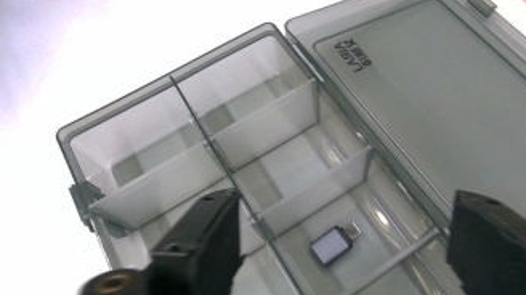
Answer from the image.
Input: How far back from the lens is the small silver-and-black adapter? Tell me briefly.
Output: Close to 0.182 meters.
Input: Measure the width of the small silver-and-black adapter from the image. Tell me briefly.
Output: roughly 0.013 meters
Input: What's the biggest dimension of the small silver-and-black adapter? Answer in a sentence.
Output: It's about 0.027 meters long.
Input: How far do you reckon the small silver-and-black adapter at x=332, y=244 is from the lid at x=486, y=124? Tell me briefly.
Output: Close to 0.118 meters.
